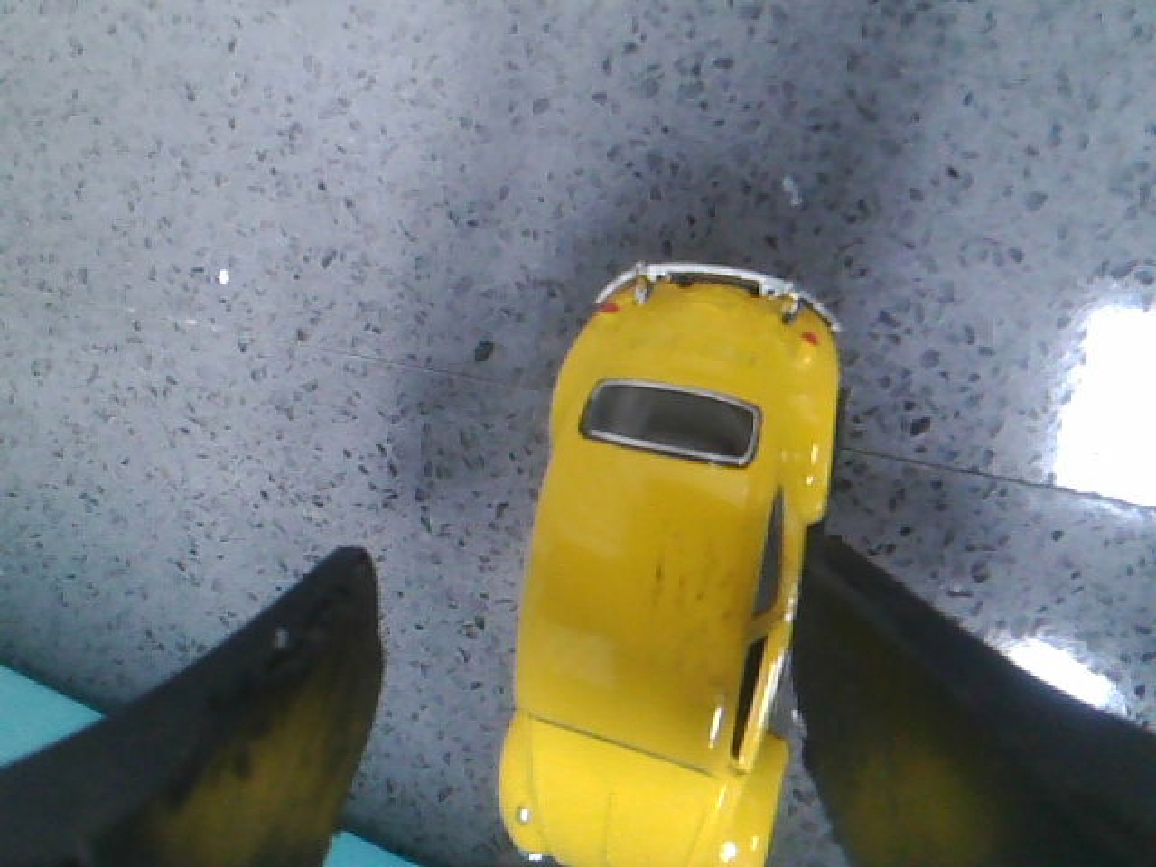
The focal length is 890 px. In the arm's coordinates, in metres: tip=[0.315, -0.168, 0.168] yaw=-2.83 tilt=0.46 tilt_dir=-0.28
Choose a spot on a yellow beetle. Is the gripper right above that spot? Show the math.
Yellow beetle: pixel (672, 578)
Where the gripper would land: (597, 629)
Offset right in the image ≈ 0.010 m
Offset up in the image ≈ 0.008 m
Image right, in the arm's axes = (cos(yaw), sin(yaw)) = (cos(-2.83), sin(-2.83)) = (-0.952, -0.307)
Image up, in the arm's axes = (-sin(yaw), cos(yaw)) = (0.307, -0.952)
Move = offset right * image right + offset up * image up = 0.010 * (-0.952, -0.307) + 0.008 * (0.307, -0.952) = (-0.007, -0.011) m
Goal = tip + move = (0.315, -0.168) + (-0.007, -0.011) = (0.308, -0.179) m
Distance to move = sqrt((-0.007)^2 + (-0.011)^2) = 0.013 m
Lined up (within 0.02 m)? 0.013 < 0.02, so yes
